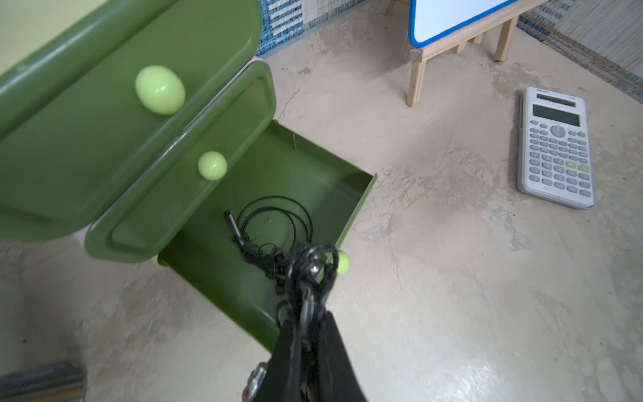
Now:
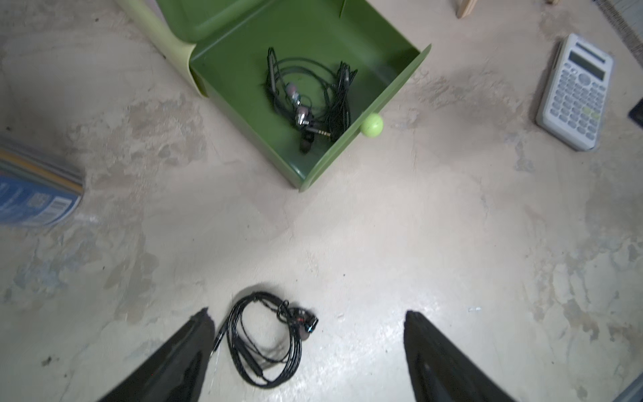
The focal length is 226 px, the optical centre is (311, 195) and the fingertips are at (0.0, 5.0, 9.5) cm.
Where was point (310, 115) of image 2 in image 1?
[280, 257]
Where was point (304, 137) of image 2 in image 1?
[277, 283]
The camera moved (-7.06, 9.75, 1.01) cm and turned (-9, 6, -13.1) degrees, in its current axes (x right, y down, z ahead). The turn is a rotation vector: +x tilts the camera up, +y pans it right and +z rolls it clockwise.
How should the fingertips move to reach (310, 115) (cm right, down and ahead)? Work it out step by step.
Match in image 1: (280, 257)
Lens distortion: small, but non-square pixels can throw off triangulation
Depth by eye ~ 25.0 cm
Right of the camera ~ 0.0 cm
Down from the camera ~ -8.3 cm
Offset = (right, down, depth) - fingertips = (0.0, -8.3, 25.0) - (0.0, 5.0, 9.5) = (0.0, -13.3, 15.5) cm
Between the fingers? no
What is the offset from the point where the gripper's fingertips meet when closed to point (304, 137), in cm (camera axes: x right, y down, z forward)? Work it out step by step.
Match in image 1: (277, 283)
Lens distortion: small, but non-square pixels can throw off triangulation
Depth by eye ~ 24.9 cm
Right of the camera ~ -0.7 cm
Down from the camera ~ -5.9 cm
Offset = (right, down, depth) - fingertips = (-0.7, -5.9, 24.9) - (0.0, 5.0, 9.5) = (-0.7, -10.9, 15.4) cm
Between the fingers? no
